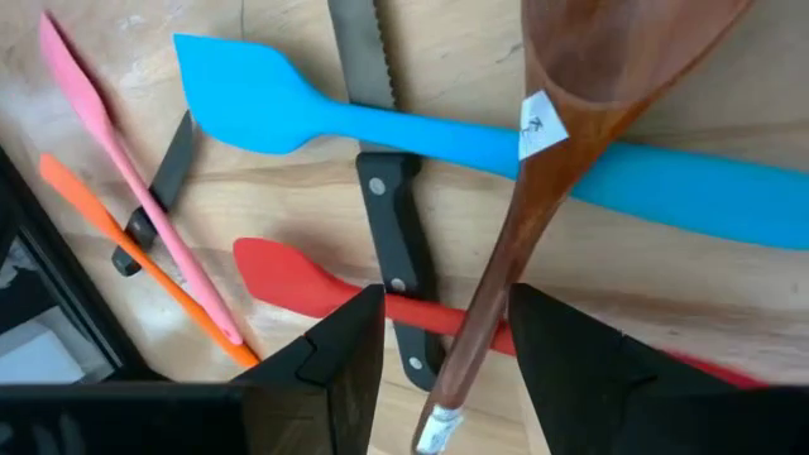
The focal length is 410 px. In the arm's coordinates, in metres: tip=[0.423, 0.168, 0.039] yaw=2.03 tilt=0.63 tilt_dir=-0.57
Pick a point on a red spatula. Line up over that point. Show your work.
Red spatula: pixel (305, 285)
Where the gripper would land: (493, 233)
Error right in the image: about -0.071 m
Error up in the image: about -0.044 m
Image right, in the arm's axes = (cos(yaw), sin(yaw)) = (cos(2.03), sin(2.03)) = (-0.443, 0.896)
Image up, in the arm's axes = (-sin(yaw), cos(yaw)) = (-0.896, -0.443)
Move = error right * image right + error up * image up = -0.071 * (-0.443, 0.896) + (-0.044) * (-0.896, -0.443) = (0.071, -0.044) m
Target = tip + move = (0.423, 0.168) + (0.071, -0.044) = (0.494, 0.124) m
Distance to move = sqrt(0.071^2 + (-0.044)^2) = 0.084 m
Lined up before moving (within 0.02 m)? 0.084 >= 0.02, so no
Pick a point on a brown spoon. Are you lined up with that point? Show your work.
Brown spoon: pixel (531, 190)
Where the gripper would land: (493, 233)
Error right in the image: about 0.013 m
Error up in the image: about 0.030 m
Image right, in the arm's axes = (cos(yaw), sin(yaw)) = (cos(2.03), sin(2.03)) = (-0.443, 0.896)
Image up, in the arm's axes = (-sin(yaw), cos(yaw)) = (-0.896, -0.443)
Move = error right * image right + error up * image up = 0.013 * (-0.443, 0.896) + 0.030 * (-0.896, -0.443) = (-0.033, -0.002) m
Target = tip + move = (0.423, 0.168) + (-0.033, -0.002) = (0.390, 0.166) m
Distance to move = sqrt((-0.033)^2 + (-0.002)^2) = 0.033 m
Lined up (within 0.02 m)? 0.033 >= 0.02, so no
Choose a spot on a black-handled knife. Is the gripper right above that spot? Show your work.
Black-handled knife: pixel (395, 254)
Where the gripper would land: (493, 233)
Error right in the image: about -0.030 m
Error up in the image: about -0.014 m
Image right, in the arm's axes = (cos(yaw), sin(yaw)) = (cos(2.03), sin(2.03)) = (-0.443, 0.896)
Image up, in the arm's axes = (-sin(yaw), cos(yaw)) = (-0.896, -0.443)
Move = error right * image right + error up * image up = -0.030 * (-0.443, 0.896) + (-0.014) * (-0.896, -0.443) = (0.026, -0.021) m
Target = tip + move = (0.423, 0.168) + (0.026, -0.021) = (0.449, 0.147) m
Distance to move = sqrt(0.026^2 + (-0.021)^2) = 0.033 m
Lined up (within 0.02 m)? 0.033 >= 0.02, so no
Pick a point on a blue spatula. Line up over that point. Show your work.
Blue spatula: pixel (381, 120)
Where the gripper would land: (493, 233)
Error right in the image: about -0.037 m
Error up in the image: about 0.033 m
Image right, in the arm's axes = (cos(yaw), sin(yaw)) = (cos(2.03), sin(2.03)) = (-0.443, 0.896)
Image up, in the arm's axes = (-sin(yaw), cos(yaw)) = (-0.896, -0.443)
Move = error right * image right + error up * image up = -0.037 * (-0.443, 0.896) + 0.033 * (-0.896, -0.443) = (-0.013, -0.048) m
Target = tip + move = (0.423, 0.168) + (-0.013, -0.048) = (0.410, 0.120) m
Distance to move = sqrt((-0.013)^2 + (-0.048)^2) = 0.050 m
Lined up before moving (within 0.02 m)? 0.050 >= 0.02, so no
